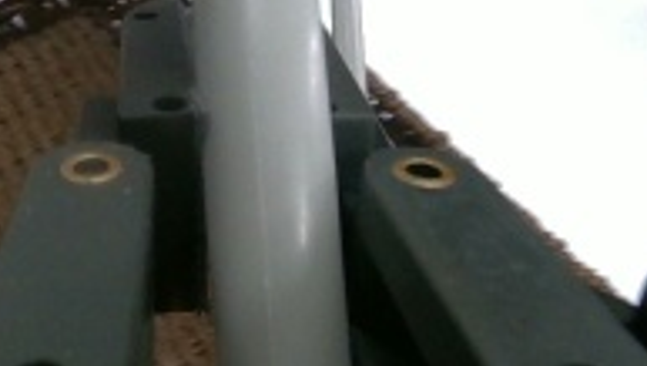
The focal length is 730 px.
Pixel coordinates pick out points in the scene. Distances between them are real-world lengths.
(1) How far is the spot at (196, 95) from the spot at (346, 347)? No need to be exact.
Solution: ~3 centimeters
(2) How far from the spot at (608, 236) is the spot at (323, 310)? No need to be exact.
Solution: ~37 centimeters
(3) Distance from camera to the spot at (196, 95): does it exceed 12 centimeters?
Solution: No
